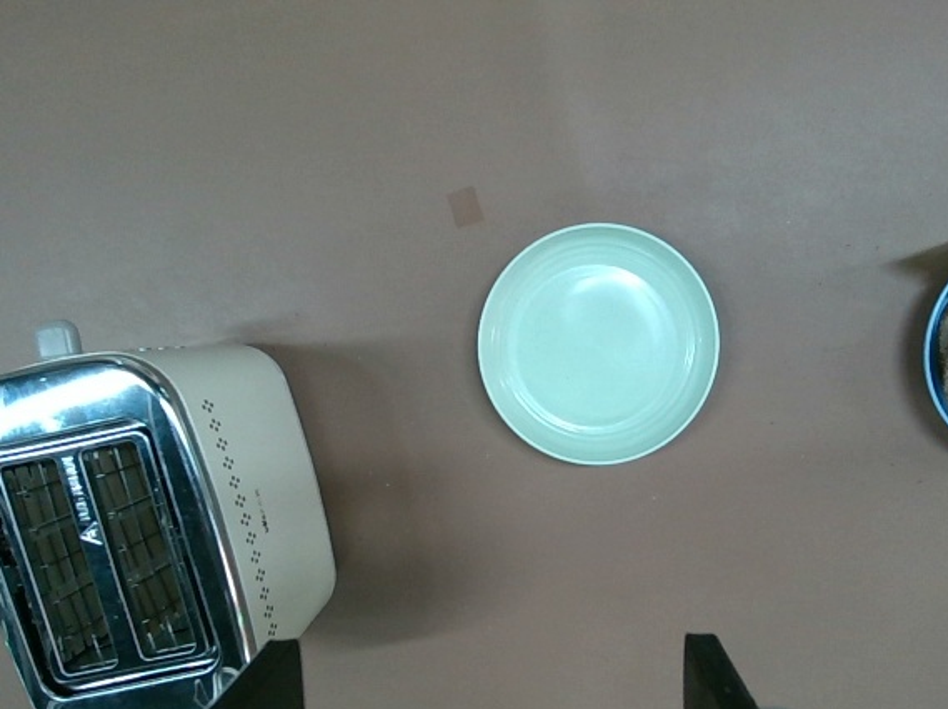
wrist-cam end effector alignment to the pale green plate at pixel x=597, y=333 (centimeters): right: 5.9, up: 9.0
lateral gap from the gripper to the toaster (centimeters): left: 25.9
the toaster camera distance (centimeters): 40.4
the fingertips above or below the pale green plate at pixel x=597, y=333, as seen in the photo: below
